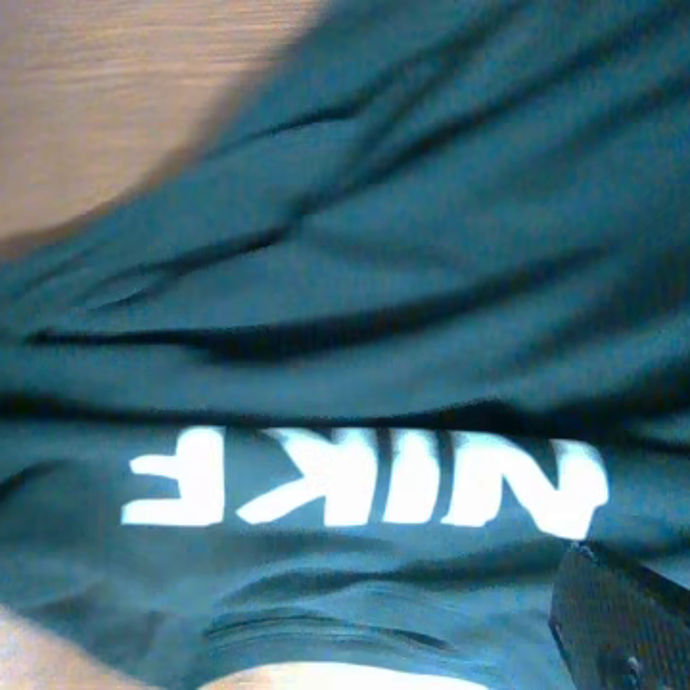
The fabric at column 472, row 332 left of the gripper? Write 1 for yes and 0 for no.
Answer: 0
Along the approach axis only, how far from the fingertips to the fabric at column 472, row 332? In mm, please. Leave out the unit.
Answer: 253
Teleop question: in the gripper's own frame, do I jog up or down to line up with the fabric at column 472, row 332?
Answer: down
